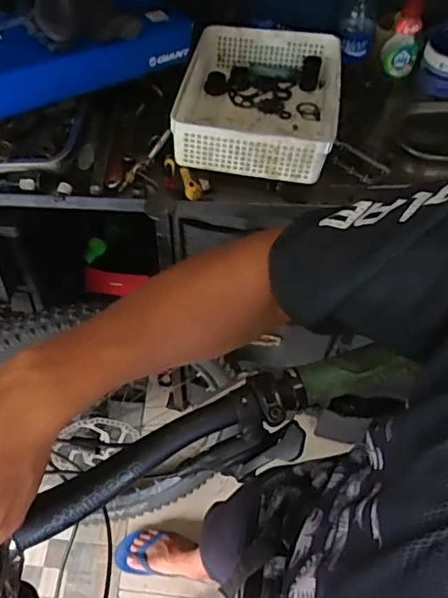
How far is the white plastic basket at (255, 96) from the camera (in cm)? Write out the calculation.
Endpoints: (172, 106), (340, 106)
Real size ≈ 29.2 cm
Size in pixels = 340 - 172 = 168 px
Focal length ≈ 530 px
Distance = focal length * real size / size in pixels = 530 * 29.2 / 168 = 92.1 cm
